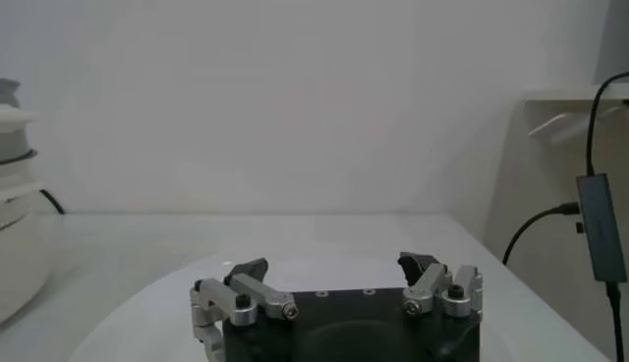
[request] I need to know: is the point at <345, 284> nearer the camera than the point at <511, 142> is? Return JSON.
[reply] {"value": true}
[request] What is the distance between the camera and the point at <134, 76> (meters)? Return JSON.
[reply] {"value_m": 0.536}
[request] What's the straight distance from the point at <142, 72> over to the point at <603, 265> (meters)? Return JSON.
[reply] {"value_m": 0.699}
